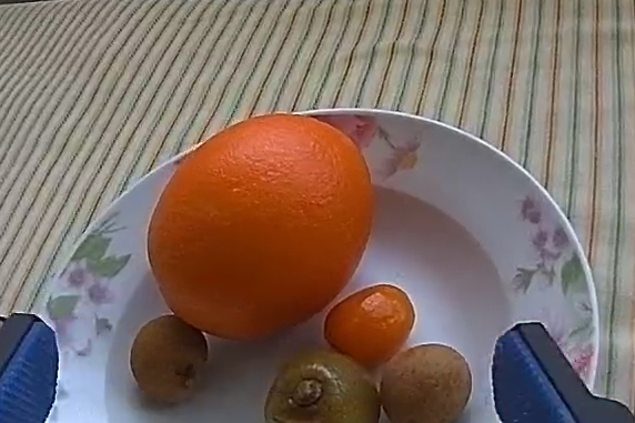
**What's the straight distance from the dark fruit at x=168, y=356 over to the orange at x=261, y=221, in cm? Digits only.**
5.6

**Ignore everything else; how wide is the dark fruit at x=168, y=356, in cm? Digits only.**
2.4

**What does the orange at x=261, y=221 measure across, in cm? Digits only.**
7.2

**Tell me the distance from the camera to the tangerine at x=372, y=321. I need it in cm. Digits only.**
19.5

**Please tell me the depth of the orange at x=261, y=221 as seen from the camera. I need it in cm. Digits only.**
18.9

